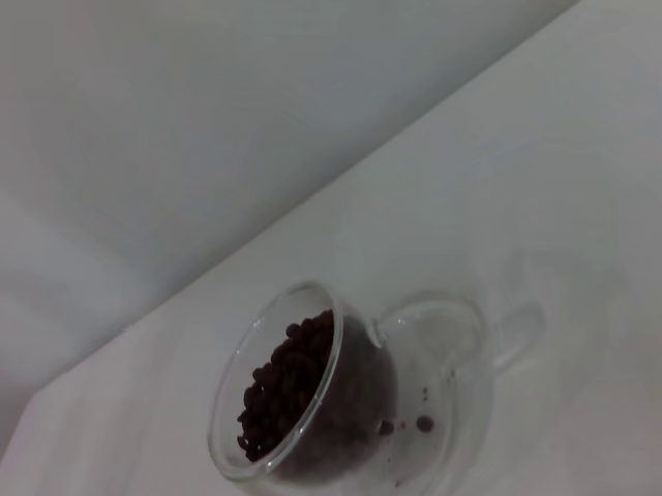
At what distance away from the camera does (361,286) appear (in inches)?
13.03

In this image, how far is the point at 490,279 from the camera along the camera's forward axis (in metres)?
0.27

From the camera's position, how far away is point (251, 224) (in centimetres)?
50.6

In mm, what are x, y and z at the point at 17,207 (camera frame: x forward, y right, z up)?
(500, -254, 33)

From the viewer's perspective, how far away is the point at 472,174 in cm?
33.2

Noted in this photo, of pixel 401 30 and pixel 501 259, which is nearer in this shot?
pixel 501 259

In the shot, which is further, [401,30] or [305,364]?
[401,30]

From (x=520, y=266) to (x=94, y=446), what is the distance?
356 millimetres

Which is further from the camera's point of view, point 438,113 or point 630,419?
point 438,113

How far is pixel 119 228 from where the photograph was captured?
0.51 meters

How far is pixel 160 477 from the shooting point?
36.5 cm

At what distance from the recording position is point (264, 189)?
48.2 cm

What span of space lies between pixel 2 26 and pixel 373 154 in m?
0.25

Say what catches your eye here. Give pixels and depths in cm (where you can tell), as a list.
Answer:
- glass (340, 398)
- coffee beans (284, 382): 22.7 cm

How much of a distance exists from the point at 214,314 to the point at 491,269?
0.807ft

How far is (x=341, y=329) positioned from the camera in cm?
20.5

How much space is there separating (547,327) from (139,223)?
368 mm

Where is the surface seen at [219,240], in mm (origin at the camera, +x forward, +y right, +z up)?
(519, -98, 8)
